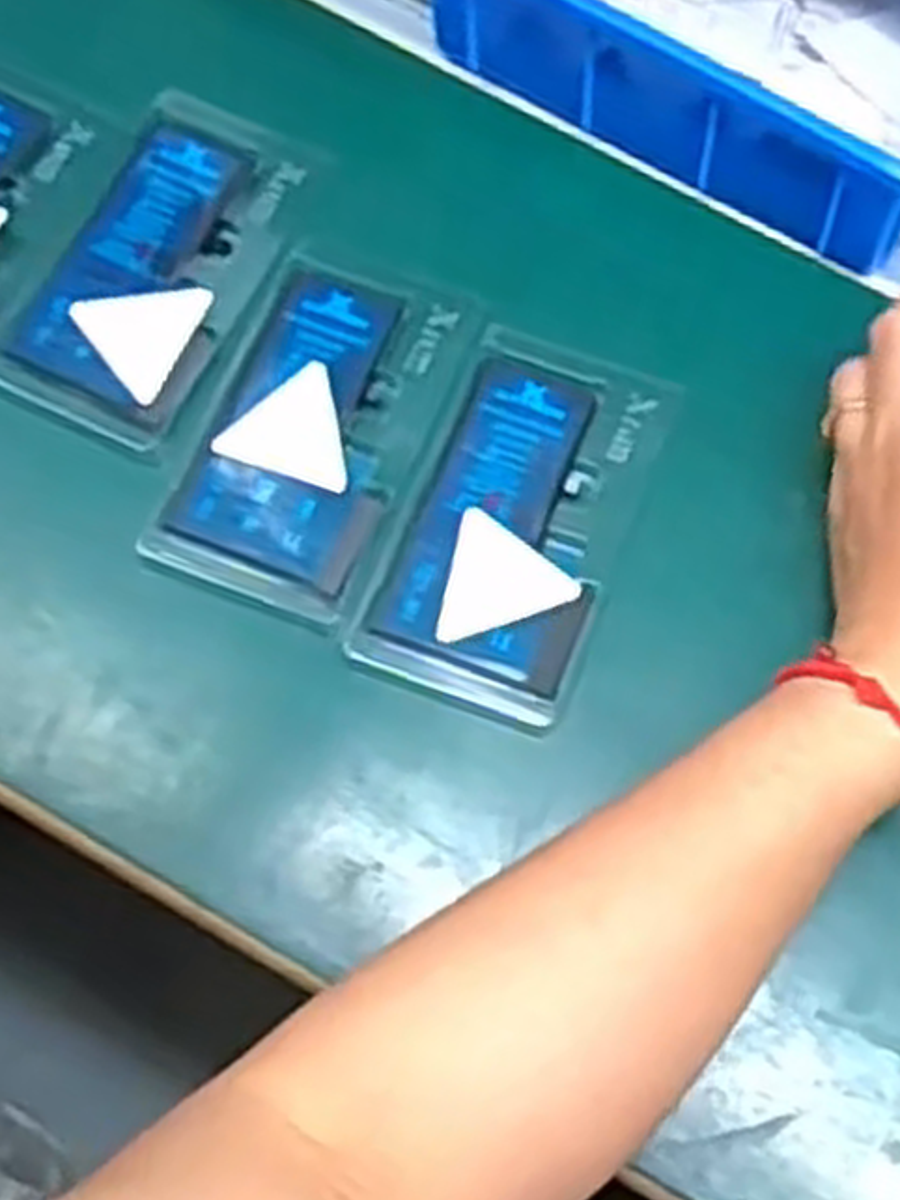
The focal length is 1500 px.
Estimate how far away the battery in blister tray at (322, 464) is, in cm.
49.6
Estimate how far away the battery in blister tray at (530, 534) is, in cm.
48.7
